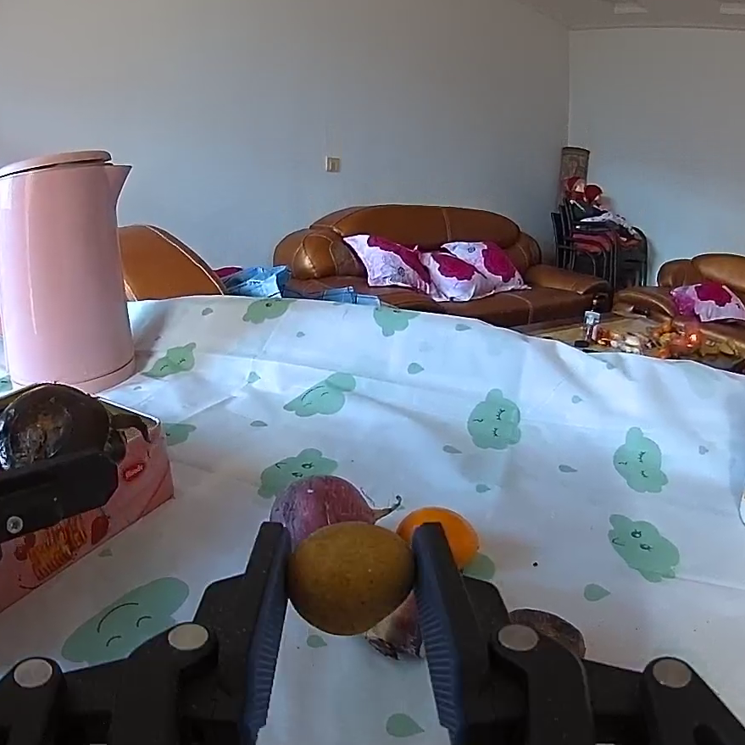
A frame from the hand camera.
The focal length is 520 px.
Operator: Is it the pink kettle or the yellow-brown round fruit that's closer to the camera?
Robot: the yellow-brown round fruit
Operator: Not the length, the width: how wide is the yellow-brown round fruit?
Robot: 2.8cm
